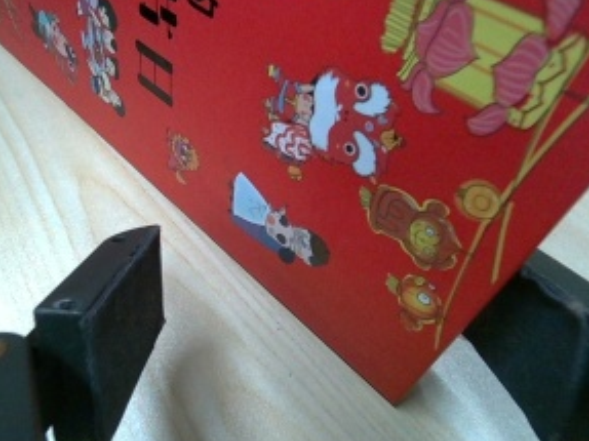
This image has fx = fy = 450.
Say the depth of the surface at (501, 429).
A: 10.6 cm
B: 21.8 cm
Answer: A
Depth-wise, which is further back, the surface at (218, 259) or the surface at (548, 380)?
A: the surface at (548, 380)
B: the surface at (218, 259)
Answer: B
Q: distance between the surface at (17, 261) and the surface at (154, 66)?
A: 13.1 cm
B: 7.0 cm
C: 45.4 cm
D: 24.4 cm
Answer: B
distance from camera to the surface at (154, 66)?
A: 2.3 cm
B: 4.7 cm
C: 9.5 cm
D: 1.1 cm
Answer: C
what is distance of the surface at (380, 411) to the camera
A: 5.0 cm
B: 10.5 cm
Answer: B
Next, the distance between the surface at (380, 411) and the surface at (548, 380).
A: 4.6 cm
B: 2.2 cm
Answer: A
